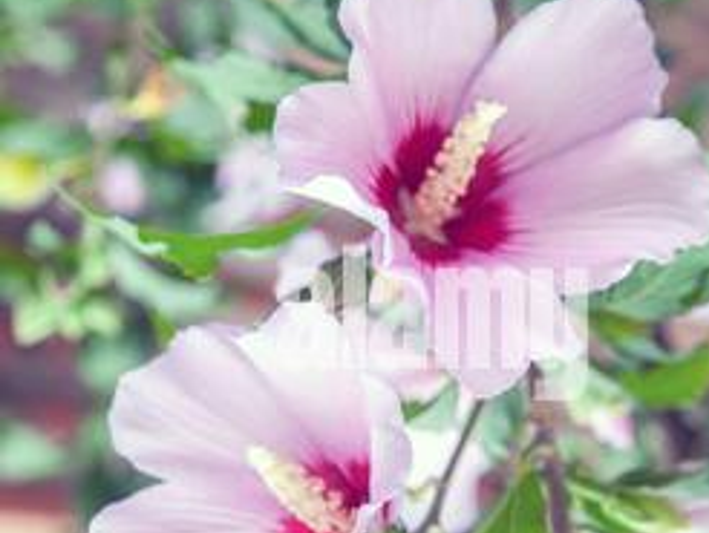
Not the length, the width: how wide is the dark red flower center at (468, 211)? Measure in millimetres. Answer in JSON.
Answer:
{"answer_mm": 25}
How far away does the flower petal at (612, 205) sit from the point where this was shot? Measure in millimetres. Answer in JSON.
Answer:
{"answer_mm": 501}
